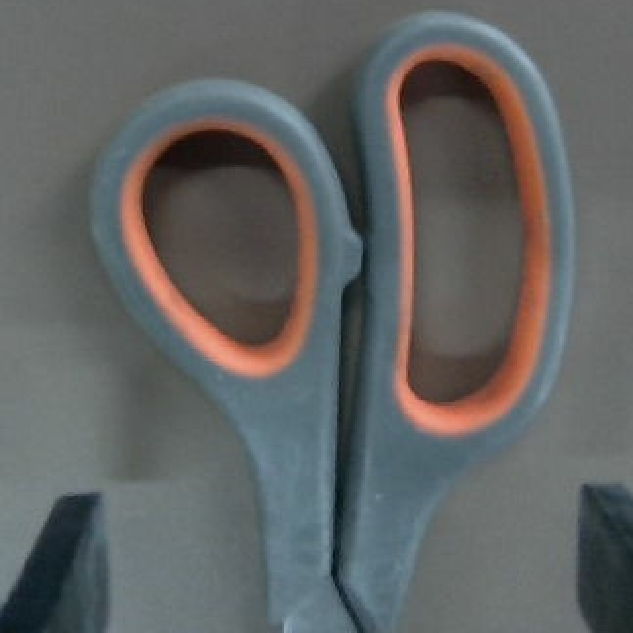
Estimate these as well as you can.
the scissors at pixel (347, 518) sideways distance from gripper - Right by 0.1 centimetres
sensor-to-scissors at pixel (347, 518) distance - 15.4 centimetres
